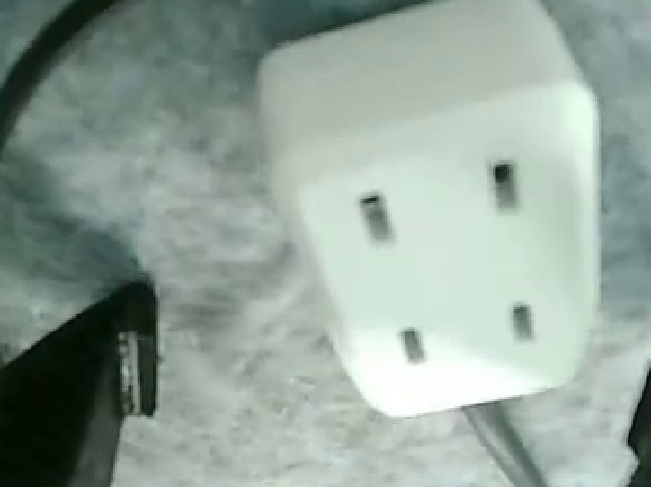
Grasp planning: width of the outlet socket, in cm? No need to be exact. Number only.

3

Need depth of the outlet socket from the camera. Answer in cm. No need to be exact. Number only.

8

